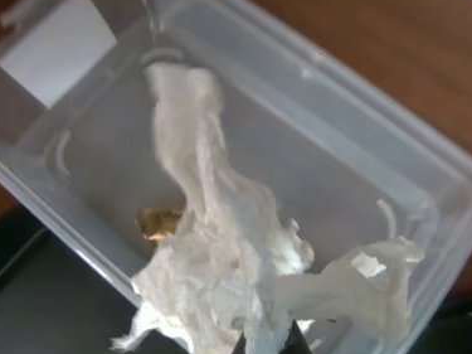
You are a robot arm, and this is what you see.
(1) What would the white label at (x=50, y=59) measure tip to tip?
Solution: 0.08 metres
(2) How much distance separates the camera from the white label at (x=50, y=59)?
Solution: 0.31 metres
